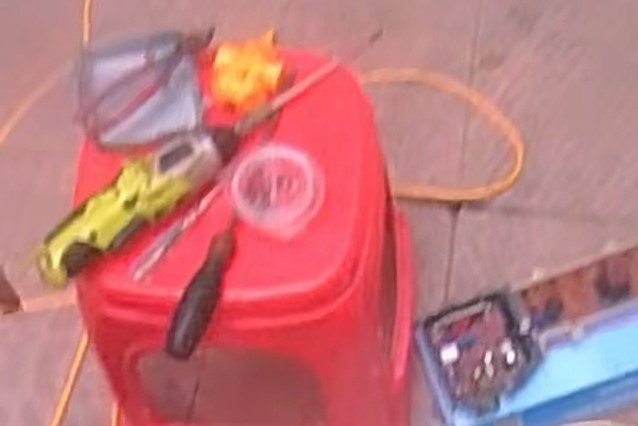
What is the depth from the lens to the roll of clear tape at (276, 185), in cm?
93.0
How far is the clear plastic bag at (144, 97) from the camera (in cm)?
99.9
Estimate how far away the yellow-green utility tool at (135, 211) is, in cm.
92.3
